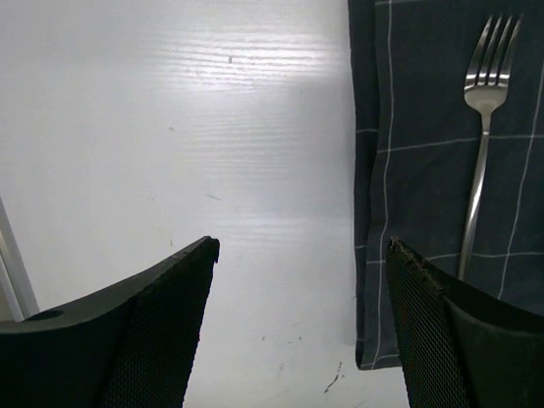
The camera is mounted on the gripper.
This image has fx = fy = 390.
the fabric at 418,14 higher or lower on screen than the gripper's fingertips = higher
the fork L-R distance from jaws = 11.4 cm to the right
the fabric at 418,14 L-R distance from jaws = 6.8 cm to the right
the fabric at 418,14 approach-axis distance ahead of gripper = 15.0 cm
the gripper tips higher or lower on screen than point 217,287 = higher
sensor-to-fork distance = 23.9 cm
